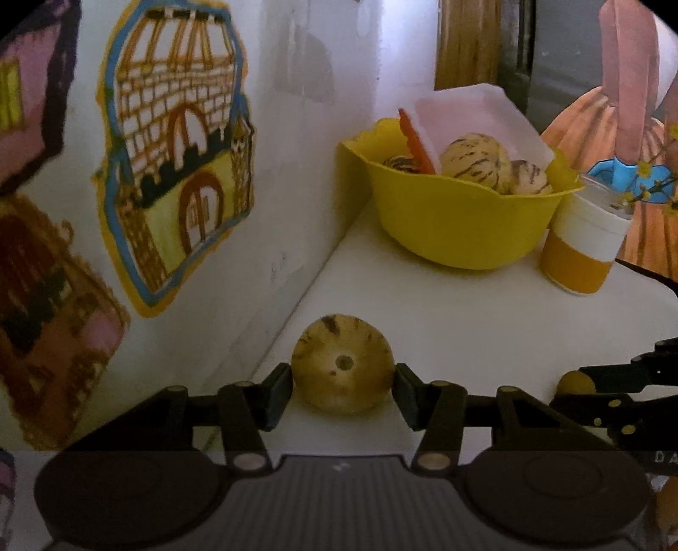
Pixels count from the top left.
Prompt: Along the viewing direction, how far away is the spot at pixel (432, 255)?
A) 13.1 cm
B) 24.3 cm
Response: B

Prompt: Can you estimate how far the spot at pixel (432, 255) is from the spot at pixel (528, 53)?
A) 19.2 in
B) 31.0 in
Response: A

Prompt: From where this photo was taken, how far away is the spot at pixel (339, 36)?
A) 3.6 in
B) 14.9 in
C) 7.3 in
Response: C

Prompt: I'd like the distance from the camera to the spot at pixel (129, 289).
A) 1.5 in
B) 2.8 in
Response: B

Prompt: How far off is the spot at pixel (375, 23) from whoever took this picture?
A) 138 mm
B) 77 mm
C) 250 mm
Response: C

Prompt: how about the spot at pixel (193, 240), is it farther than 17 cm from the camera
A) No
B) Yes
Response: A

